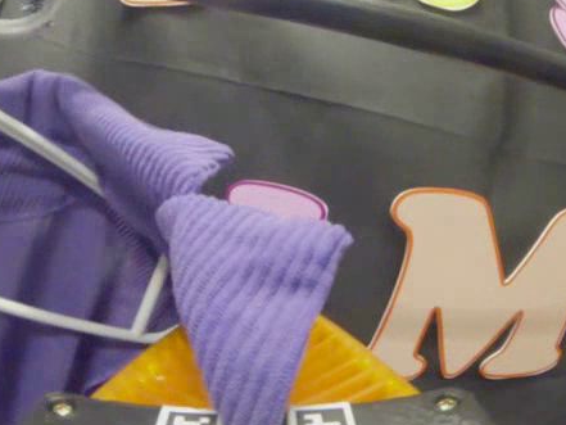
The surface at <55, 158> appears at a camera distance of 17.7cm.
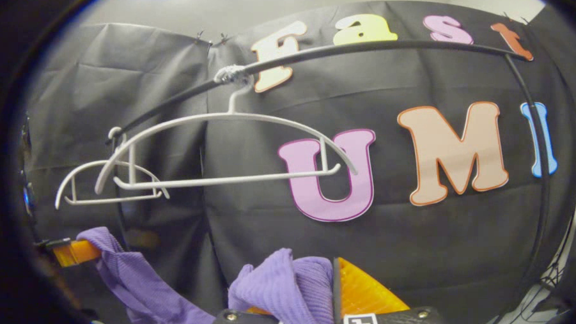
The surface at <458, 202> appears at a camera distance of 41.9cm.
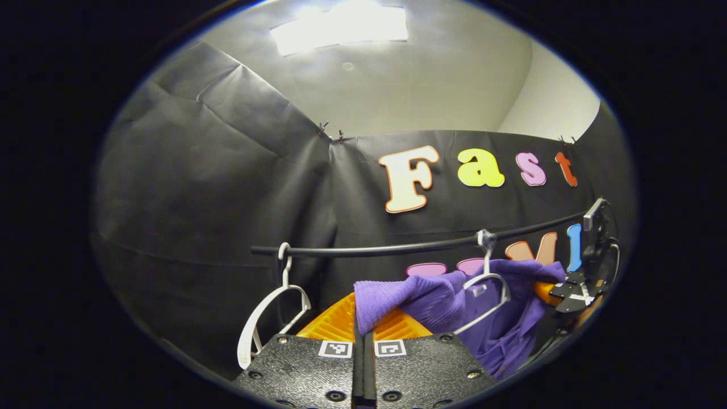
The surface at <493, 105> appears at a camera distance of 114.7cm.
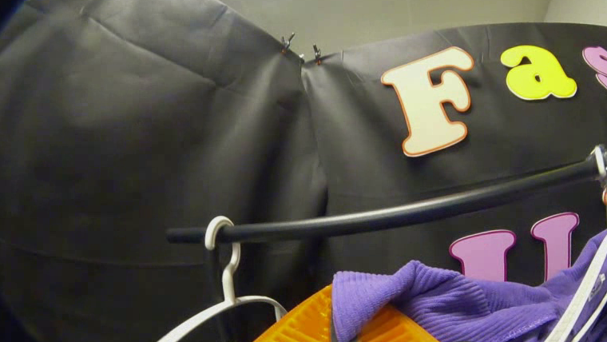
The surface at <403, 62> appears at a camera distance of 64.5cm.
